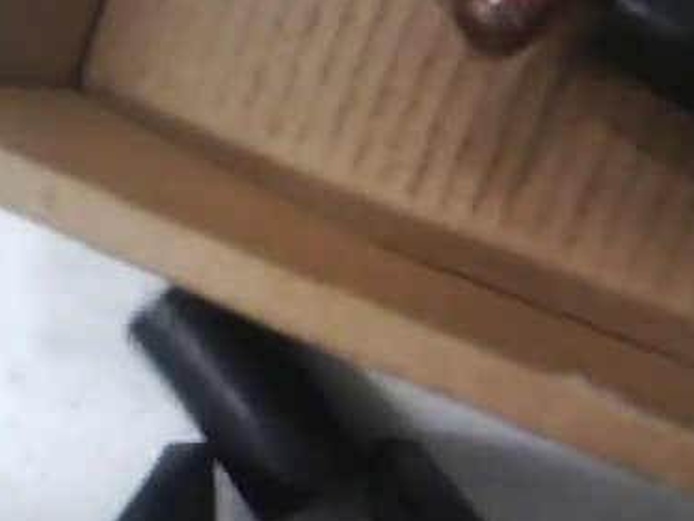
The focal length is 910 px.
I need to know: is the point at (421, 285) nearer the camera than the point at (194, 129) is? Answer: Yes.
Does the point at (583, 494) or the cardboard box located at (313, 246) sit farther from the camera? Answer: The point at (583, 494).
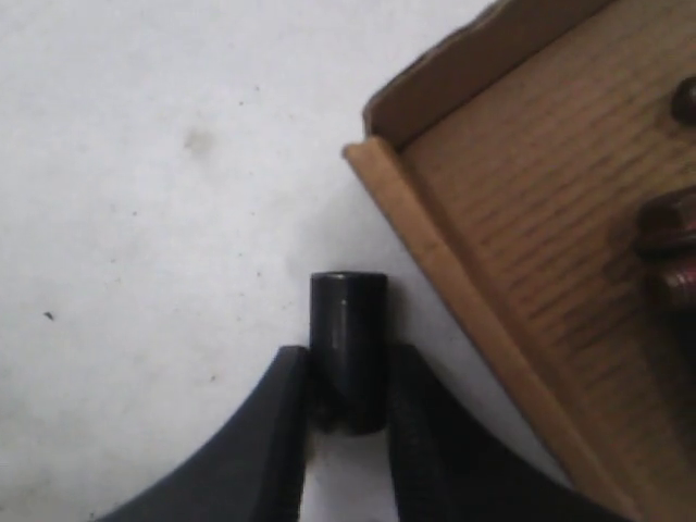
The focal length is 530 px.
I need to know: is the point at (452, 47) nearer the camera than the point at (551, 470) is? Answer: Yes.
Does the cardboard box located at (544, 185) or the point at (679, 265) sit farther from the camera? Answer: The cardboard box located at (544, 185).
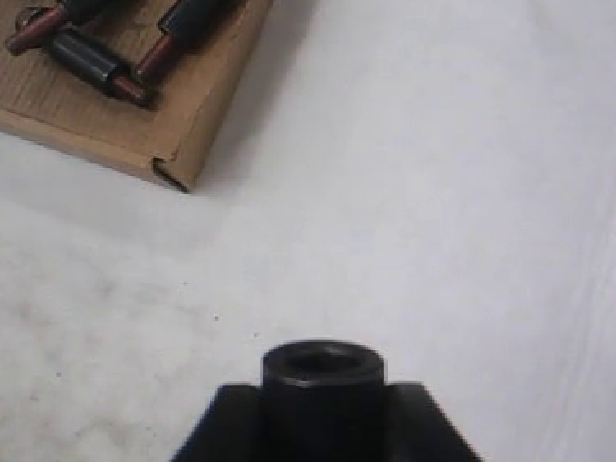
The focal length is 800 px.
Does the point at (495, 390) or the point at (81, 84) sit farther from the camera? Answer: The point at (81, 84).
